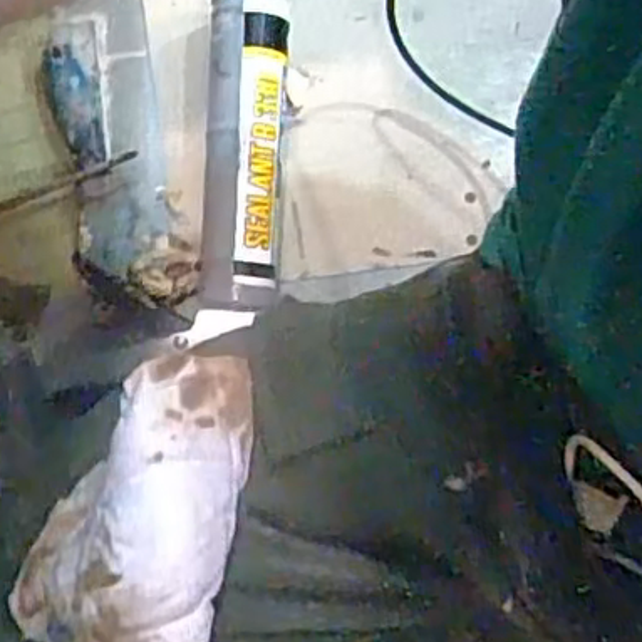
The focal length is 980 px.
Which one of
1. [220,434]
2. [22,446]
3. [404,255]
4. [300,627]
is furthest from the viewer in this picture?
[404,255]

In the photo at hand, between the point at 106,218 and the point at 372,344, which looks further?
the point at 106,218

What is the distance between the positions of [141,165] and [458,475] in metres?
0.32

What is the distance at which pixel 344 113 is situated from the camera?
0.71 metres

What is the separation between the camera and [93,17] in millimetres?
695

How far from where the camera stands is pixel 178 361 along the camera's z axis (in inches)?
19.12

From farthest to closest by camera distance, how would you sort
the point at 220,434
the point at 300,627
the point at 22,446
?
1. the point at 22,446
2. the point at 300,627
3. the point at 220,434

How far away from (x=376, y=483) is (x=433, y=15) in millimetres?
379

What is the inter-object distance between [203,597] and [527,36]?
1.532 ft

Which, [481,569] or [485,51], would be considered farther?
[485,51]

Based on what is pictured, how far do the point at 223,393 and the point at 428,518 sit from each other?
0.12 metres

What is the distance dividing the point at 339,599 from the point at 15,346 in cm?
26.9

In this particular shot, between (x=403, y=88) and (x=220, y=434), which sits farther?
(x=403, y=88)

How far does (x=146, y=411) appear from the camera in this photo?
0.48 meters

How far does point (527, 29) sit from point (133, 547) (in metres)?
0.48

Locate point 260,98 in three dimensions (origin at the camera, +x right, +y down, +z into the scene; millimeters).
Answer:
(-39, -148, 640)

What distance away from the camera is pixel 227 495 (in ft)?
1.62

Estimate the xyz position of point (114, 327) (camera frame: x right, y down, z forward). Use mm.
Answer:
(-141, 5, 665)

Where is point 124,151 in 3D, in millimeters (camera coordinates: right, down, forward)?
(-140, -120, 680)

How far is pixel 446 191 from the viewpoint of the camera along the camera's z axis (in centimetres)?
70.7

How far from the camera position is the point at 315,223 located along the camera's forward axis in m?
0.69

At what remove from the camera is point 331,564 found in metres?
0.53

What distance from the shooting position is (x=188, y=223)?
0.68 m
